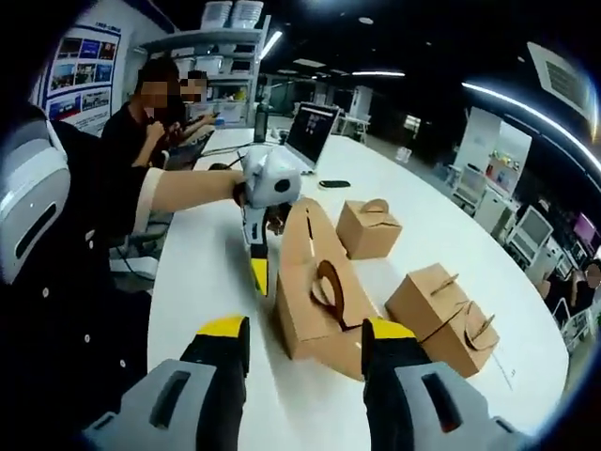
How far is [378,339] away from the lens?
0.257 feet

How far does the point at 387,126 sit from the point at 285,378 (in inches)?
224.11

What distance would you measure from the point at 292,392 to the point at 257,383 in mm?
43

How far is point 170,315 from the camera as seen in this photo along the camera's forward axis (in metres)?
0.22

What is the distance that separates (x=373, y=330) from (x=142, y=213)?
1.296 feet

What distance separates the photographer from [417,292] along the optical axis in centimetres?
23.8

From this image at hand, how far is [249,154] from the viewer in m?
0.26

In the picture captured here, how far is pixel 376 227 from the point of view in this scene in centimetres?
34.4

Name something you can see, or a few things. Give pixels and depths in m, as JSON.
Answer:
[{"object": "phone", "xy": [333, 184], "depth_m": 0.643}, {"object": "laptop", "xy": [310, 136], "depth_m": 0.734}]

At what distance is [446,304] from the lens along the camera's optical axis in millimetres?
213

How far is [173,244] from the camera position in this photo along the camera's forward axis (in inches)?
13.13

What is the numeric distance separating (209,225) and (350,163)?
75.8 centimetres

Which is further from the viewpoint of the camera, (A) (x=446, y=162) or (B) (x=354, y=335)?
(A) (x=446, y=162)

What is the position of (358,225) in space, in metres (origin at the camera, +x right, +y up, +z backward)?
(0.097, 0.002, -0.354)

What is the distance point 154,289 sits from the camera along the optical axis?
24.6 cm

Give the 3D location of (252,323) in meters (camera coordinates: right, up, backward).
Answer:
(-0.075, -0.138, -0.249)

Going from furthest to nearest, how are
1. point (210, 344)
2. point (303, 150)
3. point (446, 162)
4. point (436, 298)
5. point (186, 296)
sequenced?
point (446, 162) → point (303, 150) → point (186, 296) → point (436, 298) → point (210, 344)

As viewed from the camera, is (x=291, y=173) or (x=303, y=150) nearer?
(x=291, y=173)
